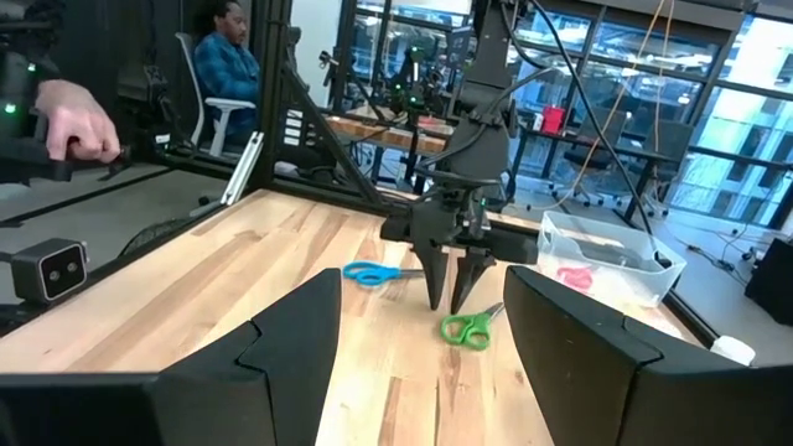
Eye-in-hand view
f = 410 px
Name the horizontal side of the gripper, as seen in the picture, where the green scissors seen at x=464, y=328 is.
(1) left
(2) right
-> (2)
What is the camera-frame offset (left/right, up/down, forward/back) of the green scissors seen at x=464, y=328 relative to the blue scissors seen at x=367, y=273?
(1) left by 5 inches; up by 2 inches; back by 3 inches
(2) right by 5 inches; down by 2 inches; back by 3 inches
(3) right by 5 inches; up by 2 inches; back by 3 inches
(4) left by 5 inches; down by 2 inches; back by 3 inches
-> (2)
